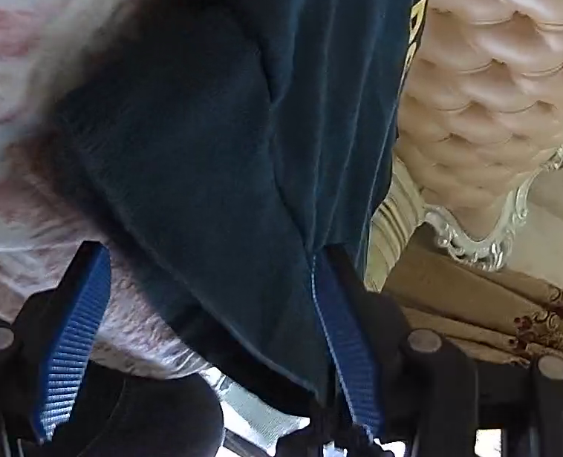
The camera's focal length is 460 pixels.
[INFO] point [548, 255] camera depth: 143.6 cm.
[INFO] point [78, 33] camera range: 8.4 cm.
[INFO] camera range to point [86, 294]: 9.6 cm.
